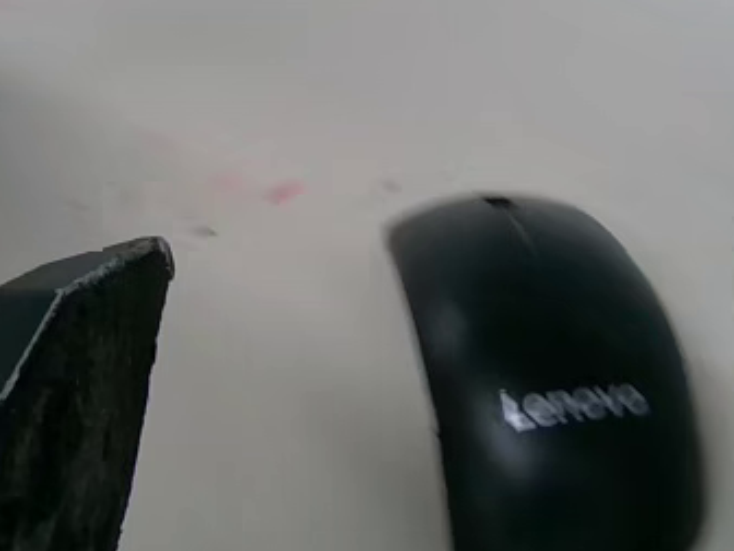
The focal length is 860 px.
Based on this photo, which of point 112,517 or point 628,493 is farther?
point 628,493

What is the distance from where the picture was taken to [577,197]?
0.234 metres

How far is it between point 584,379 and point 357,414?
0.047 m

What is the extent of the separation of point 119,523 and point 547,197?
171mm

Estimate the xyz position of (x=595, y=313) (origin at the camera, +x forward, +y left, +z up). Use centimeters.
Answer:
(17.5, -4.7, -0.8)

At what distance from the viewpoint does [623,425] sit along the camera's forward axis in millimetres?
159

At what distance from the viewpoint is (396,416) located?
18.0cm

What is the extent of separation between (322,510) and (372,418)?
2.4 cm

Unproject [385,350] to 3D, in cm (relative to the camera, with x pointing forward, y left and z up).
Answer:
(19.3, -0.4, -1.6)

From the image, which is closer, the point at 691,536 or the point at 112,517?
the point at 112,517

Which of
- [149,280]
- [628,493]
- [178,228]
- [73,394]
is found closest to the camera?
[73,394]

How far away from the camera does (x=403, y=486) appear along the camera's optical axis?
16.7 cm

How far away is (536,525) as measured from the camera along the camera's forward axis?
0.155 m

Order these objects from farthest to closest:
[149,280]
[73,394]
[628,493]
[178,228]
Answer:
[178,228] > [628,493] > [149,280] > [73,394]

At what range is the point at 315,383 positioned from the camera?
0.186 m

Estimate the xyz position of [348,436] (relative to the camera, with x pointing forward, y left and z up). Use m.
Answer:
(0.176, 0.004, -0.032)

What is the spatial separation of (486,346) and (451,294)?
0.69 inches

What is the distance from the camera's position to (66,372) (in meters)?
0.072

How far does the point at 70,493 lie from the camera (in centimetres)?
7.3

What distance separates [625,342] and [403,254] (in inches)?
2.41

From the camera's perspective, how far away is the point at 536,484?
15.7 cm

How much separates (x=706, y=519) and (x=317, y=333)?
0.089 meters

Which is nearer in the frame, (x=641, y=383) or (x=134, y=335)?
(x=134, y=335)
